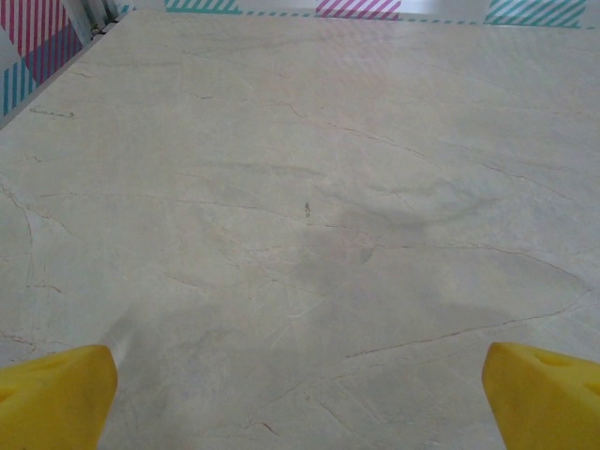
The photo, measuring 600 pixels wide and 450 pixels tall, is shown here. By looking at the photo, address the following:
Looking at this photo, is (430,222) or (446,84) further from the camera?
(446,84)

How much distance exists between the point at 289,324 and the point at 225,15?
1.163 ft

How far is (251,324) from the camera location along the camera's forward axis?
16.2cm

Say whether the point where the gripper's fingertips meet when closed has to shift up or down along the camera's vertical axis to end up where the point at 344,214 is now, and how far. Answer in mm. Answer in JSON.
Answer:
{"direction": "up", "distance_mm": 42}

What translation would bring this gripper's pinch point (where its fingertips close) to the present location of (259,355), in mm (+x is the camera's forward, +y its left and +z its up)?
(61, 16, -19)

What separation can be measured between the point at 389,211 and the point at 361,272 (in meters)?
0.044

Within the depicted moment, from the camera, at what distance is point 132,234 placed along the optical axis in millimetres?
197

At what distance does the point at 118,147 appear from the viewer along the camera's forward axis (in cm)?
24.5

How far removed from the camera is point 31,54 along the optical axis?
1.177ft

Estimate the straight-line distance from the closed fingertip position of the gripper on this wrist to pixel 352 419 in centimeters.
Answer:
6.1

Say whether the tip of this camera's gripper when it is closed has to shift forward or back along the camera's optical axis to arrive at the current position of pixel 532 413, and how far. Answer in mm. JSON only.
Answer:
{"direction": "back", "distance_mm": 17}

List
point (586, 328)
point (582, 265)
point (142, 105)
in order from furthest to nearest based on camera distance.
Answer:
point (142, 105)
point (582, 265)
point (586, 328)

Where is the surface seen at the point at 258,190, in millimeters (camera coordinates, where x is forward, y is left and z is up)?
(216, 21, 21)

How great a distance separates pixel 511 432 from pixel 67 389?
0.098 m

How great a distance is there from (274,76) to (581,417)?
0.292m

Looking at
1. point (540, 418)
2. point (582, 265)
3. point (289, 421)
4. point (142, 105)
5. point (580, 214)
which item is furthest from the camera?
point (142, 105)

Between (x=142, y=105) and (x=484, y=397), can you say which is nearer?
(x=484, y=397)

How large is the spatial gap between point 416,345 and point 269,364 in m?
0.062

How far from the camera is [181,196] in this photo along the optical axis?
214 millimetres

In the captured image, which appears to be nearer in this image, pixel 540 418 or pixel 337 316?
pixel 540 418

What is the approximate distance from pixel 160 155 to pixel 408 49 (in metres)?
0.237

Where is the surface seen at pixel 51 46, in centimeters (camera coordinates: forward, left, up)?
(38.0, 25.4, 18.8)

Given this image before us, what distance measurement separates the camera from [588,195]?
20.7 centimetres

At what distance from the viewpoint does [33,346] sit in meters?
0.158

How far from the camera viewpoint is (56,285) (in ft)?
0.581

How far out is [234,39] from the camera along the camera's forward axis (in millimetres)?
347

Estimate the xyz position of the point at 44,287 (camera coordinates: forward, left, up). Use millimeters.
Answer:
(176, 121, -30)
